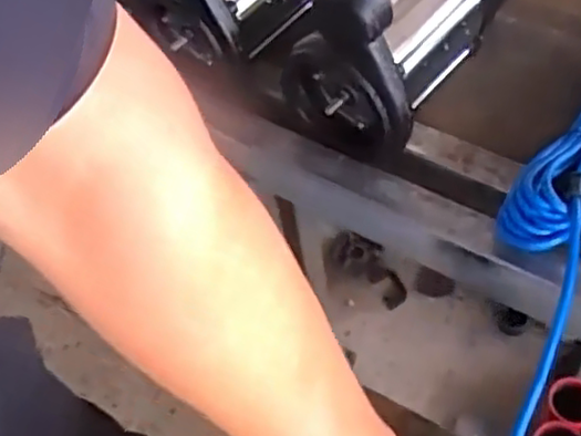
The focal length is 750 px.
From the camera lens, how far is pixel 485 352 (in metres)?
1.38

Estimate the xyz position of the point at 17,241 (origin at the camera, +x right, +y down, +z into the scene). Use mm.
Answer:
(-100, 8, 292)

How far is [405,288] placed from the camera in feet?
4.77

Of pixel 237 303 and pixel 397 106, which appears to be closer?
pixel 237 303

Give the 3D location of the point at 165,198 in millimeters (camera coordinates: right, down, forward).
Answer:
(-42, -7, 266)

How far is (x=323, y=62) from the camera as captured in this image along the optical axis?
0.59 m

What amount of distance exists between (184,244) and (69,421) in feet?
1.32

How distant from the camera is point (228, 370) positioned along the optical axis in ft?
1.02

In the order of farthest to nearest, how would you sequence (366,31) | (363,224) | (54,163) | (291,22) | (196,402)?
(291,22) → (363,224) → (366,31) → (196,402) → (54,163)

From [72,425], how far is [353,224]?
273mm

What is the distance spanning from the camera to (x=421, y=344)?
1.43 metres

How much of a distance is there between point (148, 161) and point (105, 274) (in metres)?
0.05

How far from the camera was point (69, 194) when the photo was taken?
0.27 m

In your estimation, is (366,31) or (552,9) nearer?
(366,31)

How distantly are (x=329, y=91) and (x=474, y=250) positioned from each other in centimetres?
18.5

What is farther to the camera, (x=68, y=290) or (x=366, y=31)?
(x=366, y=31)

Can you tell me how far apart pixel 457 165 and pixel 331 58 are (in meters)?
0.14

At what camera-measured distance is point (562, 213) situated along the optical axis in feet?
1.69

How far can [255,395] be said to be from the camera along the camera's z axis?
320 millimetres

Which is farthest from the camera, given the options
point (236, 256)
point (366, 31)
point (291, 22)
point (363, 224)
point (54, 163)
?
point (291, 22)

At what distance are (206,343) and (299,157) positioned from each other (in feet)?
1.16

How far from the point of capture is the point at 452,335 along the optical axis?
1410mm

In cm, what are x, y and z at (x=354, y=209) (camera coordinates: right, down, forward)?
(5.4, -0.7, 62.5)
